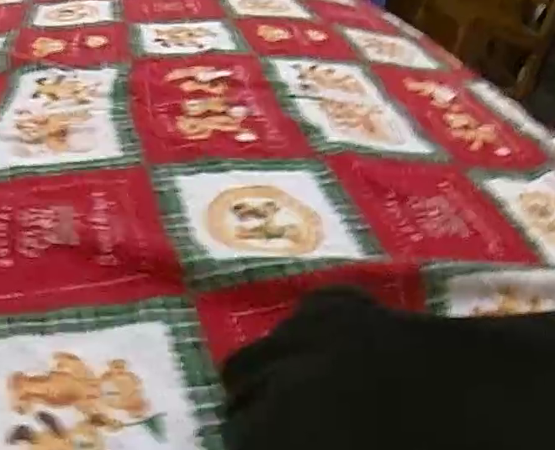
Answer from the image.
Which object lies further away from the lens, the spot at (552, 11) or the spot at (124, 427)? -> spot at (552, 11)
Which is the far one, the spot at (335, 126) or the spot at (90, 247)? -> spot at (335, 126)
Is the distance from the camera to the spot at (457, 97) smaller than the distance from the camera to the spot at (129, 84)? Write 1 for yes and 0 for no. -> 0
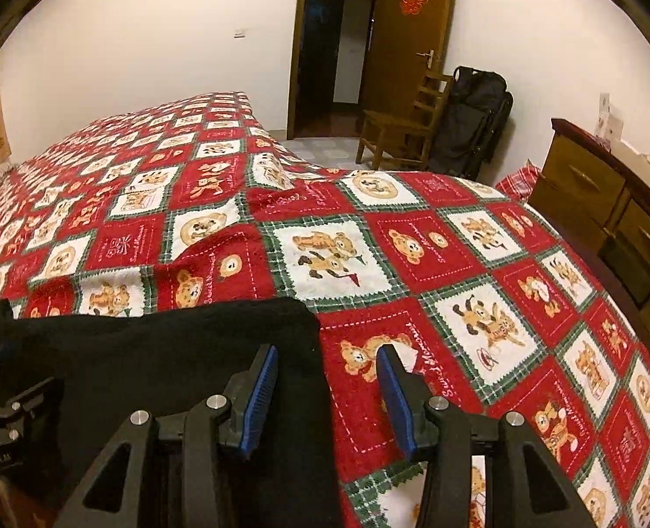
Which object lies further away from the lens, the spot at (428, 160) or the spot at (302, 122)? -> spot at (302, 122)
Which is the far one, the spot at (534, 163) or the spot at (468, 399)? -> spot at (534, 163)
Is the distance from the camera to the spot at (236, 437) smaller than the distance from the camera to the spot at (167, 255)? Write 1 for yes and 0 for no. -> 1
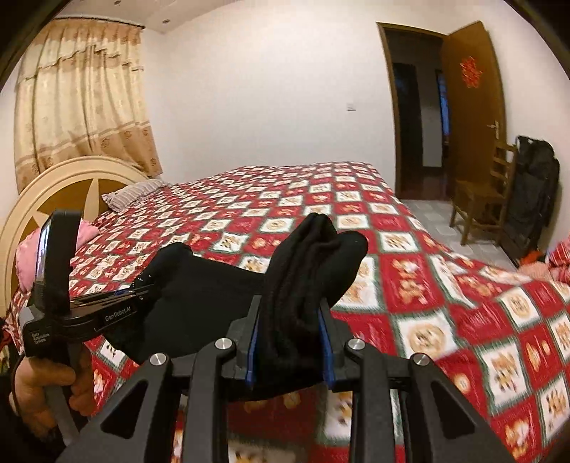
Which object lies further away from the lens, the spot at (267, 246) or the spot at (302, 124)? -> spot at (302, 124)
Which is the far one, the spot at (252, 223) or the spot at (206, 198)? -> spot at (206, 198)
Is the distance from the camera to the spot at (419, 261) smaller than the distance from the camera to the spot at (263, 432)? Write 1 for yes and 0 for no. -> 0
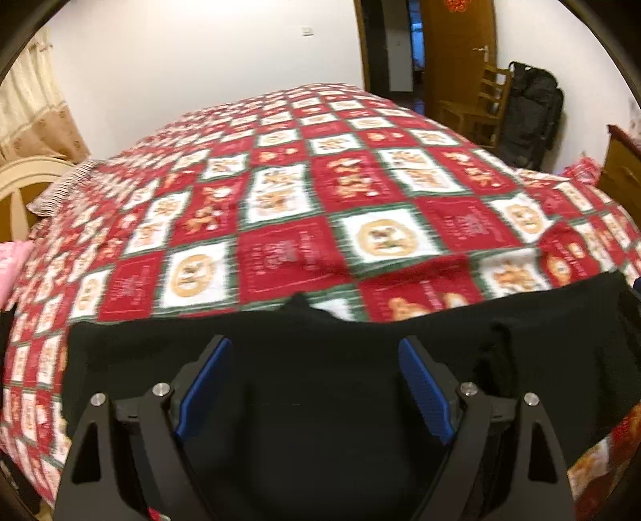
Which object lies further away from the lens, the spot at (224, 470) or the spot at (257, 307)? -> spot at (257, 307)
Which is the far one, the spot at (363, 332) or the spot at (381, 75)? -> spot at (381, 75)
Is the distance from the camera to the spot at (120, 143) smaller than the distance from the camera to the spot at (198, 303)? Write 1 for yes and 0 for no. -> 0
